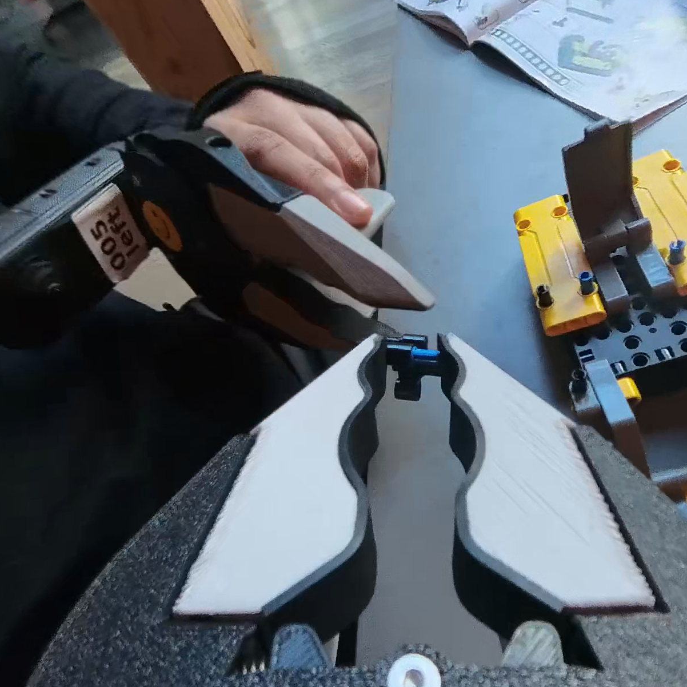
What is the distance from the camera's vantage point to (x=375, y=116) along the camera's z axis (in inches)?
73.05

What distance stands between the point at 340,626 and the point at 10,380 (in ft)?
0.73

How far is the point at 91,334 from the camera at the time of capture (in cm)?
27.1

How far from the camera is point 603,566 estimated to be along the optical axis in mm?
60

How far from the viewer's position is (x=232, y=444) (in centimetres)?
9.5

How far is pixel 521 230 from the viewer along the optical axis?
0.20 m

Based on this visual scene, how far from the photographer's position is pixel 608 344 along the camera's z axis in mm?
159

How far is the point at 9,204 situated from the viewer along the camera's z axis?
384 mm

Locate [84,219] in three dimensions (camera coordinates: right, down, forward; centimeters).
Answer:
(-10.6, -5.0, 22.5)

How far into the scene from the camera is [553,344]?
19.9 centimetres

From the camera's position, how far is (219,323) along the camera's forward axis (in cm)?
32.7

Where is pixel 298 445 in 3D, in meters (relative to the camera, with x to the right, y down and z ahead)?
(-0.008, 0.021, 0.093)

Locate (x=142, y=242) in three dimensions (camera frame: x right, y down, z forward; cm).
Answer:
(-9.7, -4.8, 25.9)
